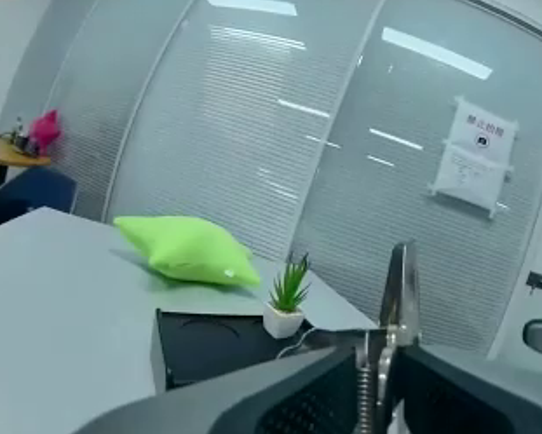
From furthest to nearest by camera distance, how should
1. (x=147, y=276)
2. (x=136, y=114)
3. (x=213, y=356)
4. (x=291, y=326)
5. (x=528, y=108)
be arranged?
1. (x=136, y=114)
2. (x=528, y=108)
3. (x=147, y=276)
4. (x=291, y=326)
5. (x=213, y=356)

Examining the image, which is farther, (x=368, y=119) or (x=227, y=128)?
(x=227, y=128)

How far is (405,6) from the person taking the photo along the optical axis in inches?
38.84

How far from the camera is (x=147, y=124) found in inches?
57.09

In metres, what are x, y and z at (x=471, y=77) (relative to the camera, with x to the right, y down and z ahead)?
(0.868, -0.676, 0.881)

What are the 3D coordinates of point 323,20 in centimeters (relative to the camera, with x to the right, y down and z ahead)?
(18.8, -98.9, 113.5)

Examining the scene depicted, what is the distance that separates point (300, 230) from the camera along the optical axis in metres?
1.16

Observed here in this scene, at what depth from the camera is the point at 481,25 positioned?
846mm

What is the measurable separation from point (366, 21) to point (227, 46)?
2.369 ft

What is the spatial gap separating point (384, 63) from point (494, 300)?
1.24m

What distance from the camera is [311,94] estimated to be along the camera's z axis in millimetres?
1142

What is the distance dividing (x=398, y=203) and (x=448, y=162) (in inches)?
11.45

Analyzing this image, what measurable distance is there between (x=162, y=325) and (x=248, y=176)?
935 mm

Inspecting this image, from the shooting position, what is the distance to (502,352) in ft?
2.74

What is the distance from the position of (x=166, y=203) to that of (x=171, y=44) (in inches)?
35.45

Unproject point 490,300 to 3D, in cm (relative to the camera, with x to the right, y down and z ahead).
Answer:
(94.6, 39.8, 86.3)

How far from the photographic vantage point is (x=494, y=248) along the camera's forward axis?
2.818ft

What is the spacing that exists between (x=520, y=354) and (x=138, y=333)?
1.51 m

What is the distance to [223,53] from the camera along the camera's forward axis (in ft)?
4.29

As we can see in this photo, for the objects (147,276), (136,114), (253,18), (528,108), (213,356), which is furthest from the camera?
(136,114)

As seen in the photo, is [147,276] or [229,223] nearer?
[147,276]

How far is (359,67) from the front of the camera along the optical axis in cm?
106.6

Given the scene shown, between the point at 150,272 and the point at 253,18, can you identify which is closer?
the point at 150,272
